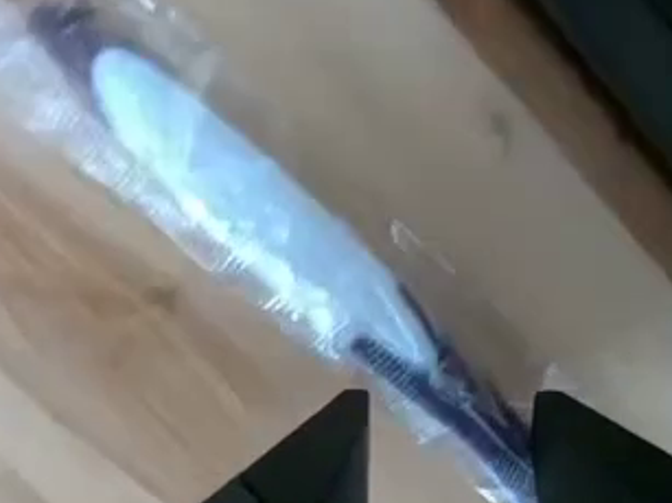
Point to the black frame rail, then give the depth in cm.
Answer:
(670, 101), 8.6 cm

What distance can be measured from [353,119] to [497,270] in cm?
3.0

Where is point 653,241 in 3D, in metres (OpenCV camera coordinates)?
(0.046, -0.001, 0.100)

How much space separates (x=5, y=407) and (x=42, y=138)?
44 millimetres

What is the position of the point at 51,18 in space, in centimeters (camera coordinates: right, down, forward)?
(-3.7, -3.1, 9.9)

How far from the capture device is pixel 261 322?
0.357 feet

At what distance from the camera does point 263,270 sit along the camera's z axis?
0.346 feet

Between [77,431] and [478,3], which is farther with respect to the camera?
[77,431]

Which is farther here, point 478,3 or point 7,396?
point 7,396

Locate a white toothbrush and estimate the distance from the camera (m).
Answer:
(235, 189), 0.102 m

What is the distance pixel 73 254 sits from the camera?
0.354 feet

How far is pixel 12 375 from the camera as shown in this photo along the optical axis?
0.375ft

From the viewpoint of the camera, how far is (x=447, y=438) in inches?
4.38

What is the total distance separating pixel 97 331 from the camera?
0.11m

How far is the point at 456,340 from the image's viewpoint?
0.350 ft

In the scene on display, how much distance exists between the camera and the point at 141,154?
10.3 centimetres

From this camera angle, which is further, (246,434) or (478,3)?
(246,434)

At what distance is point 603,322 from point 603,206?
0.058ft
